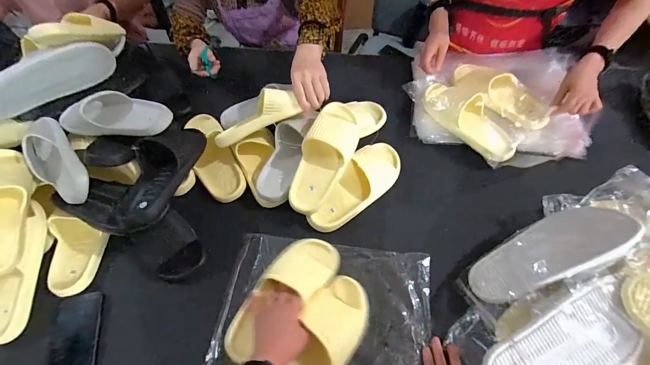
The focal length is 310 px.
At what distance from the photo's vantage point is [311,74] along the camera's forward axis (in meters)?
0.651

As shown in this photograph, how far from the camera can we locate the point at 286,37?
3.518 feet

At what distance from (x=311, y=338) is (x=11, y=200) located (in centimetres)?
60.0

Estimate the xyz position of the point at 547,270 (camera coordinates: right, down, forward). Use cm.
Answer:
(35.5, 14.0, 49.3)

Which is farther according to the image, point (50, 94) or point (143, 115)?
point (50, 94)

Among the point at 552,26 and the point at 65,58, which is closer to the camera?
the point at 65,58

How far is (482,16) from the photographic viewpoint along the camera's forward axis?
820mm

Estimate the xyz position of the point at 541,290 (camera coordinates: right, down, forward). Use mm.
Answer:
(337, 167, 481)

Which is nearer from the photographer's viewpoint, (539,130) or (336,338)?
(336,338)

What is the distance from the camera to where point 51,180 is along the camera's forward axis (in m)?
0.669

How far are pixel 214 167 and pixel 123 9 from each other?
88.0cm

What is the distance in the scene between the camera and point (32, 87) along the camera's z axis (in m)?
0.716

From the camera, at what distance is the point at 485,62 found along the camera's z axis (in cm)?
86.3

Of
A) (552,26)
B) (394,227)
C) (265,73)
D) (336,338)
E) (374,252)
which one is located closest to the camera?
(336,338)

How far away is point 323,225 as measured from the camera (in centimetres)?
65.7

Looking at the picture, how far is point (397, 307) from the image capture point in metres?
0.577

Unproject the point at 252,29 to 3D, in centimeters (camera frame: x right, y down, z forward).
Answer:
(-23.9, -50.8, 102.5)

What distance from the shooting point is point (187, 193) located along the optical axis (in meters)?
0.694

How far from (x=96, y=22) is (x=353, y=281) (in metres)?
0.848

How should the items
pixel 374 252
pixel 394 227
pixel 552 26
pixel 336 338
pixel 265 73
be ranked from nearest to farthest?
pixel 336 338
pixel 374 252
pixel 394 227
pixel 552 26
pixel 265 73

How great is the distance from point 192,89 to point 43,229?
18.71 inches

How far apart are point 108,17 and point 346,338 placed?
3.814ft

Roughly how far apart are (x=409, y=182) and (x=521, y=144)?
29.2cm
